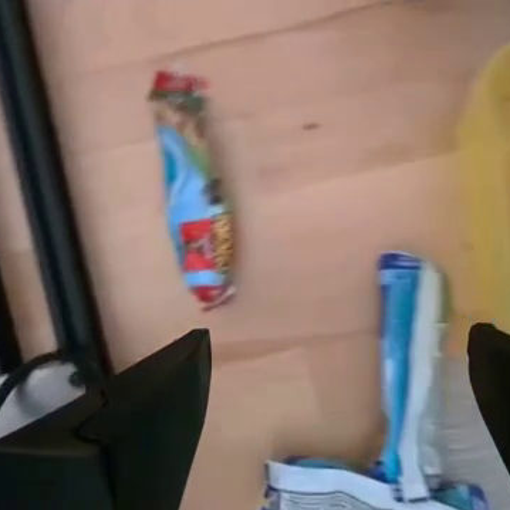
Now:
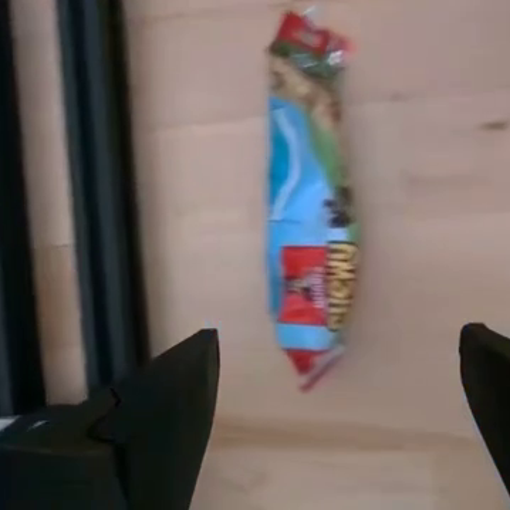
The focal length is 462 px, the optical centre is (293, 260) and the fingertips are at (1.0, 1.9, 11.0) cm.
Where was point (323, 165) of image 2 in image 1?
[198, 166]
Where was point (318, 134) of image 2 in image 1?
[191, 147]
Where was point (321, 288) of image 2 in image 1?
[209, 246]
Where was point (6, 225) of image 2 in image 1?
out of view
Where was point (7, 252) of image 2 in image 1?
out of view
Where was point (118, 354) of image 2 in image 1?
[78, 321]
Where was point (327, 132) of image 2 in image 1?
[196, 145]
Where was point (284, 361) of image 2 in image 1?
[192, 297]
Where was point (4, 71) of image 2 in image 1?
out of view
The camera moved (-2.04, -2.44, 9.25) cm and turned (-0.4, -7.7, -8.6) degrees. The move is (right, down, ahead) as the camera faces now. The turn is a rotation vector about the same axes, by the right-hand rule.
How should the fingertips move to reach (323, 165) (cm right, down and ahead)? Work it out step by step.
Same point in image 1: (198, 166)
Lens distortion: small
Without the rotation = (198, 166) rotated by (0.4, 7.7, 8.6) degrees = (276, 156)
Shift in x = 276 − 323 = -47 px
Pixels from centre = 276 − 293 = -17 px
Depth = (focal length × move right − pixels from centre × move ahead) ÷ shift = (462 × (-2.04) − (-17) × 9.25) ÷ (-47) = (-942.48 − (-157.25)) ÷ (-47) = -785.23 ÷ (-47) = 16.7 cm
Right of the camera = (x − centre x) × depth ÷ focal length = (323 − 293) × 16.7 ÷ 462 = 1.1 cm
Down from the camera = (y − centre y) × depth ÷ focal length = (165 − 260) × 16.7 ÷ 462 = -3.4 cm
From the fingertips = (right, down, depth) − fingertips = (1.1, -3.4, 16.7) − (1.0, 1.9, 11.0) = (0.1, -5.3, 5.7) cm
Would the fingertips close on that exact spot? no
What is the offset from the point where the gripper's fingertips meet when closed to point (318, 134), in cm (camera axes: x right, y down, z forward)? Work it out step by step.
Same point in image 1: (191, 147)
Lens distortion: small
Without the rotation = (191, 147) rotated by (0.4, 7.7, 8.6) degrees = (272, 136)
Shift in x = 272 − 318 = -46 px
Pixels from centre = 272 − 293 = -21 px
Depth = (focal length × move right − pixels from centre × move ahead) ÷ shift = (462 × (-2.04) − (-21) × 9.25) ÷ (-46) = (-942.48 − (-194.25)) ÷ (-46) = -748.23 ÷ (-46) = 16.3 cm
Right of the camera = (x − centre x) × depth ÷ focal length = (318 − 293) × 16.3 ÷ 462 = 0.9 cm
Down from the camera = (y − centre y) × depth ÷ focal length = (134 − 260) × 16.3 ÷ 462 = -4.4 cm
From the fingertips = (right, down, depth) − fingertips = (0.9, -4.4, 16.3) − (1.0, 1.9, 11.0) = (-0.1, -6.3, 5.3) cm
Would the fingertips close on that exact spot? no
